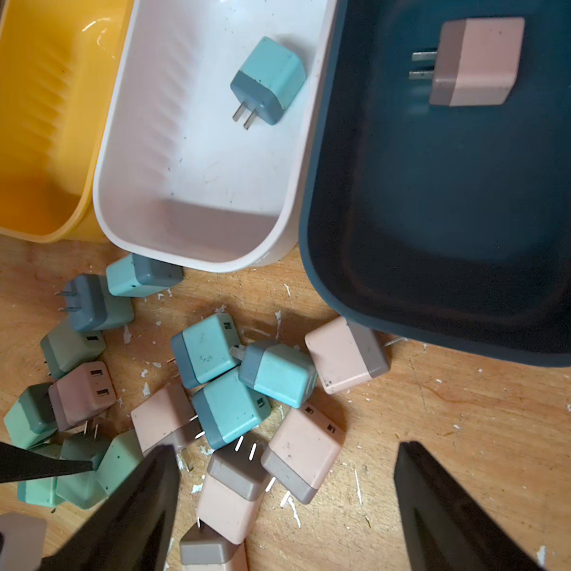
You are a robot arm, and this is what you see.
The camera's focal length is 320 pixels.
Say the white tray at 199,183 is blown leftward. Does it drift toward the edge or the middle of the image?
the edge
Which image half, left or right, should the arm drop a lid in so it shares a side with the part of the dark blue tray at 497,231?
right
